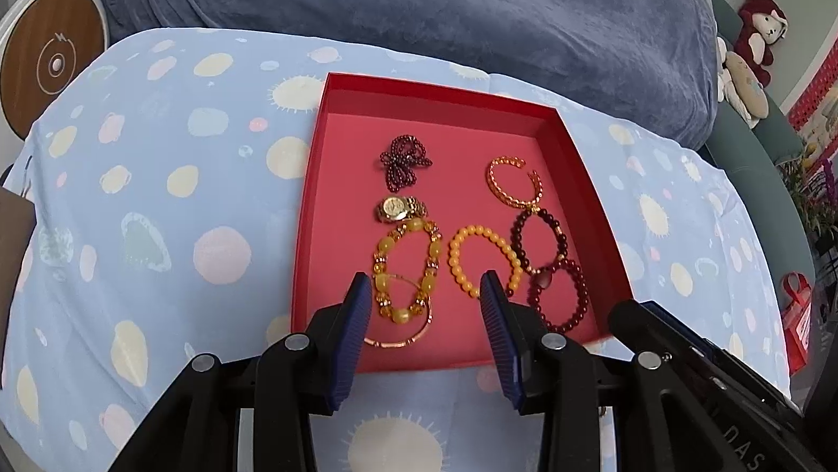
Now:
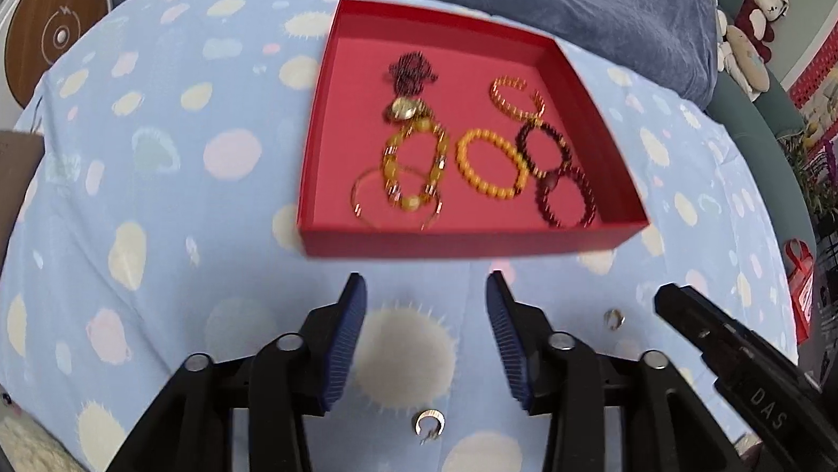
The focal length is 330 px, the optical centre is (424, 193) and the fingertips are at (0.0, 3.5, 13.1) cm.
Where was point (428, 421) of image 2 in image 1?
out of view
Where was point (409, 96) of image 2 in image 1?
[401, 188]
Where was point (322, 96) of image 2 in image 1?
[311, 186]
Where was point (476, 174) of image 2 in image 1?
[468, 280]
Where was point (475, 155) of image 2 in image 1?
[469, 254]
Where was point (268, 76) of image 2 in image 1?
[254, 161]
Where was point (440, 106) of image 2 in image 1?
[434, 197]
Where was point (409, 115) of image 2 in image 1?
[400, 217]
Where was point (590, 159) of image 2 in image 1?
[586, 248]
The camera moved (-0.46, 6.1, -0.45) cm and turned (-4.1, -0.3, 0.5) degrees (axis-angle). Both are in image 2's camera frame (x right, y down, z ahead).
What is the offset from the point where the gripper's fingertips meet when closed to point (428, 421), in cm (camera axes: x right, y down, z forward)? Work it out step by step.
In image 1: out of view, so can't triangulate
Depth ≈ 15.5 cm
Right of the camera ≈ 0.2 cm
Down from the camera ≈ 13.0 cm
From the fingertips = (right, down, depth) - fingertips = (0.2, 13.0, 15.5) - (0.0, 3.5, 13.1) = (0.2, 9.5, 2.4) cm
Between the fingers? no
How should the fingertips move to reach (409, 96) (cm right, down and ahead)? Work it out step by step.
In image 1: (401, 188)
Lens distortion: small
With the camera's turn undone = (401, 188) rotated by (4.1, 0.3, -0.5) degrees = (403, 165)
Parallax in y = 165 - 96 = 69 px
Pixels from centre = 165 - 193 = -28 px
Depth = (focal length * move down - pixels from centre * move ahead) / parallax = (330 * 6.1 - (-28) * (-0.45)) / 69 = (2013 - 12.6) / 69 = 2000.4 / 69 = 29.0 cm
Right of the camera ≈ -1.4 cm
Down from the camera ≈ -8.8 cm
From the fingertips = (right, down, depth) - fingertips = (-1.4, -8.8, 29.0) - (0.0, 3.5, 13.1) = (-1.4, -12.3, 15.9) cm
Between the fingers? no
